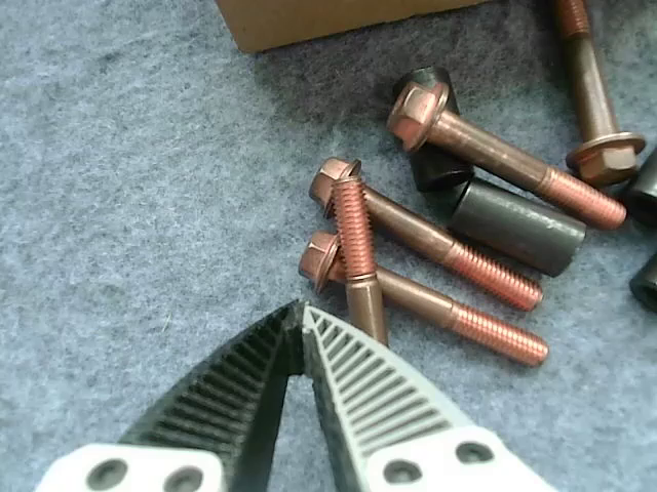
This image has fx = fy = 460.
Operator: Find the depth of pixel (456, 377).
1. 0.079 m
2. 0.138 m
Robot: 2
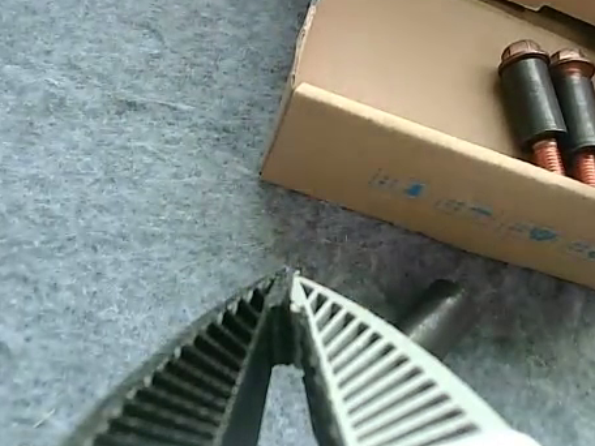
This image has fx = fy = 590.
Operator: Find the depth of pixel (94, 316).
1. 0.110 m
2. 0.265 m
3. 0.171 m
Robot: 3
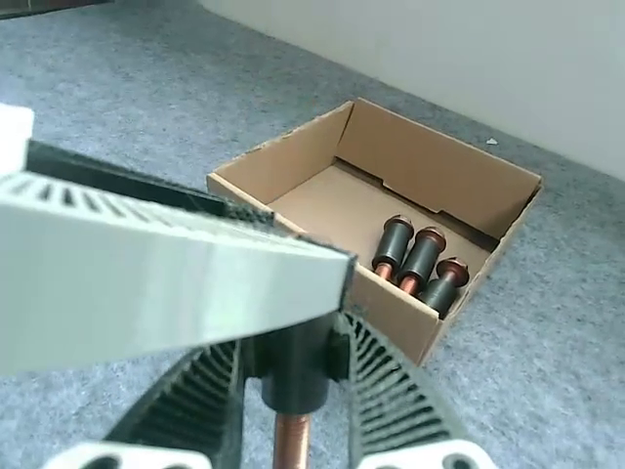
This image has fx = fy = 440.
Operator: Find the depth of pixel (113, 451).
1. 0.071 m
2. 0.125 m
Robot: 1
